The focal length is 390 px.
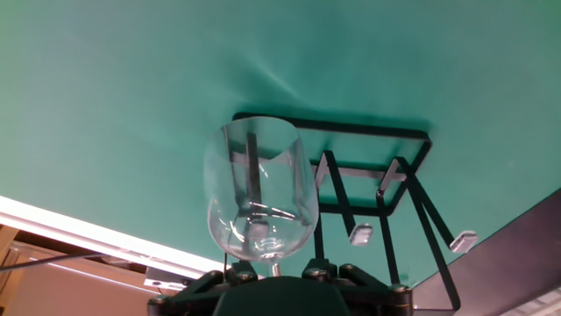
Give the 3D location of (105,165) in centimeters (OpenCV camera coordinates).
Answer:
(-18.6, 0.2, 41.4)

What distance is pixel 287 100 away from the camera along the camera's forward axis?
36.4 centimetres

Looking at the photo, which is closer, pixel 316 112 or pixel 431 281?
pixel 316 112

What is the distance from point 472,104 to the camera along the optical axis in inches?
14.86

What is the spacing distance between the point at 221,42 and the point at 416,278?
0.479 meters

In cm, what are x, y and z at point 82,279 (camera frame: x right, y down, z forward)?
(-88.7, 51.1, 175.4)

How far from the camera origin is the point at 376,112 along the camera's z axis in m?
0.378

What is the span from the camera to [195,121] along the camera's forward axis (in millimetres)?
378

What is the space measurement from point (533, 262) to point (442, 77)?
378 millimetres

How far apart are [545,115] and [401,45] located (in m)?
0.180

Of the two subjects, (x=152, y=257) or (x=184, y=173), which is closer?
(x=184, y=173)

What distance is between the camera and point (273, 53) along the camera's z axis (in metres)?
0.331

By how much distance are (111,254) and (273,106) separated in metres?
0.329

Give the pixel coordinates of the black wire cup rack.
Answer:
(377,175)

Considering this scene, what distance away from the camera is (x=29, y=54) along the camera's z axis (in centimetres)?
32.3

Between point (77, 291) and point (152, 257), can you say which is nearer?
point (152, 257)

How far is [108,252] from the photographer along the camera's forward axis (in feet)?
1.748

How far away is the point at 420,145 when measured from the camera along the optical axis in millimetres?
403
